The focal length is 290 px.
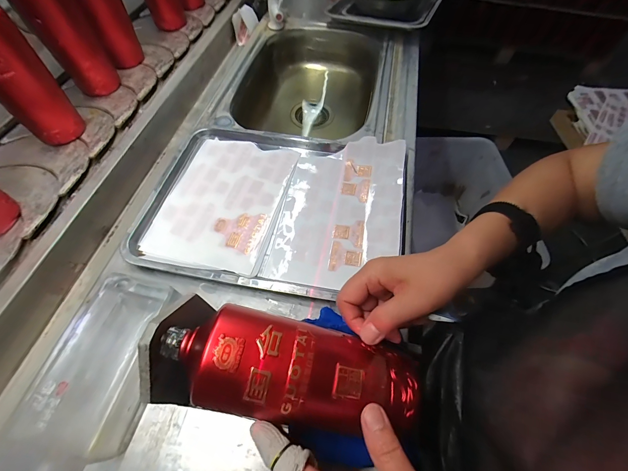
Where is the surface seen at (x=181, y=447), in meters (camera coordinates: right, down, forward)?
(-0.138, 0.222, 0.311)

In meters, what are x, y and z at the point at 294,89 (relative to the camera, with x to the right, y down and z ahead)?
(-0.050, -0.379, 0.752)

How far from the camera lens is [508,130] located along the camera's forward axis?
1484mm

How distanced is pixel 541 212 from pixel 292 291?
30.5 cm

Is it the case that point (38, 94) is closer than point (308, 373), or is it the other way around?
point (308, 373)

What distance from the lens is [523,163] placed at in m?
1.501

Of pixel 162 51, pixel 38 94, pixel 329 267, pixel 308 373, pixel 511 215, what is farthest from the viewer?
pixel 162 51

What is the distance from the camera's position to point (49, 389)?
0.296 metres

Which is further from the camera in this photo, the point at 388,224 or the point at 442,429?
the point at 388,224

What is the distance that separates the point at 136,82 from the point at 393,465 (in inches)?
28.44

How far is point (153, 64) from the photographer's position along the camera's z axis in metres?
0.618

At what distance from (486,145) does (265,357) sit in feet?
4.127

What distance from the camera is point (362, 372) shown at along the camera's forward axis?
0.237 meters

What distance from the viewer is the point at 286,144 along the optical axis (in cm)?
52.6

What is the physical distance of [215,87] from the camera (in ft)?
2.120

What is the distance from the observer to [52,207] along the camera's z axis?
1.413ft

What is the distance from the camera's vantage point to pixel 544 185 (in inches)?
13.15

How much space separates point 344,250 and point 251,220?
5.90 inches

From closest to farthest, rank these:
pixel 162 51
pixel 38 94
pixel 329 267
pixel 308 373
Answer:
pixel 308 373 → pixel 329 267 → pixel 38 94 → pixel 162 51

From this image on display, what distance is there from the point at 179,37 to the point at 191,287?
0.621 meters

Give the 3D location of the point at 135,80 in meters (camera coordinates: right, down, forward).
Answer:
(-0.357, -0.310, 0.587)

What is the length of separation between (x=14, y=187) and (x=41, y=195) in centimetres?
5.2

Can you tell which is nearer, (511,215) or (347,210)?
(511,215)
